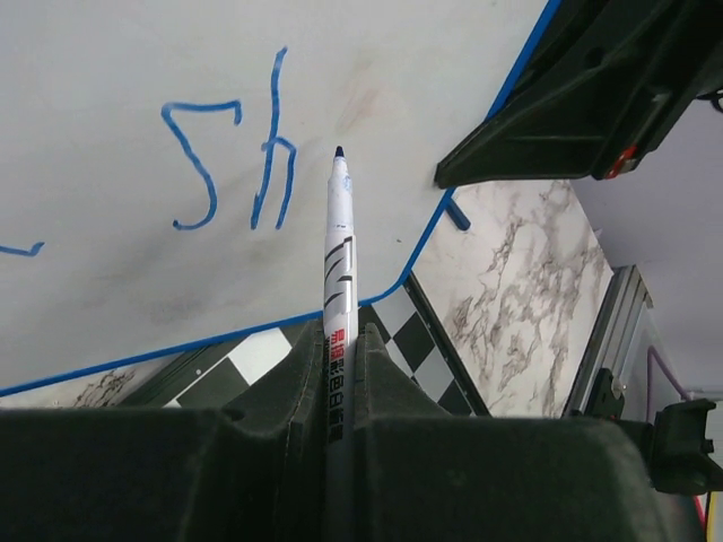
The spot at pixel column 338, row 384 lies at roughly 9.0 centimeters from the camera.
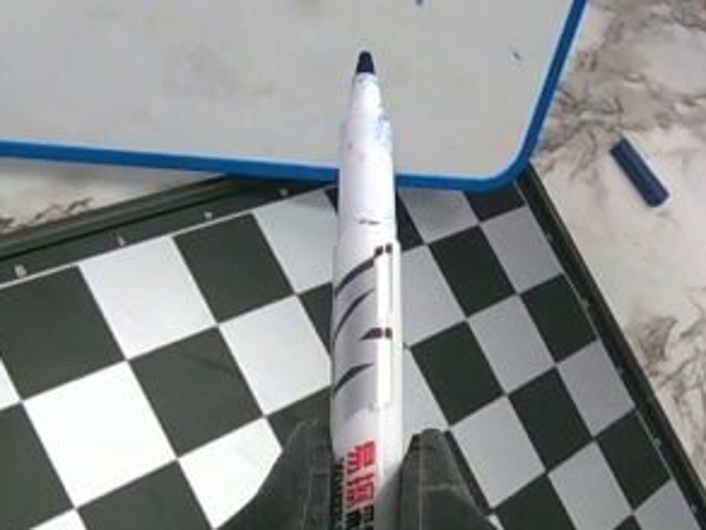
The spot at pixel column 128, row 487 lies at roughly 28.9 centimeters from the camera.
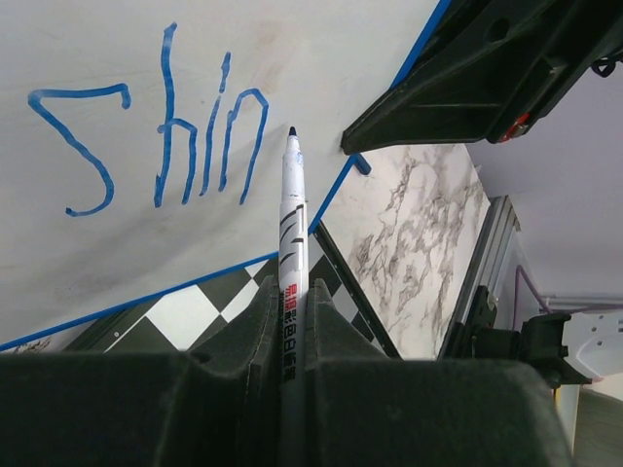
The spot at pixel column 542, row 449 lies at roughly 3.1 centimeters from the camera.
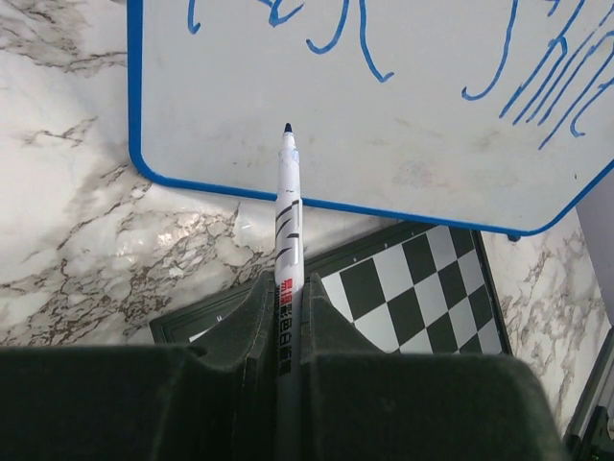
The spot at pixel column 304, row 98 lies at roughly 17.7 centimeters from the camera.
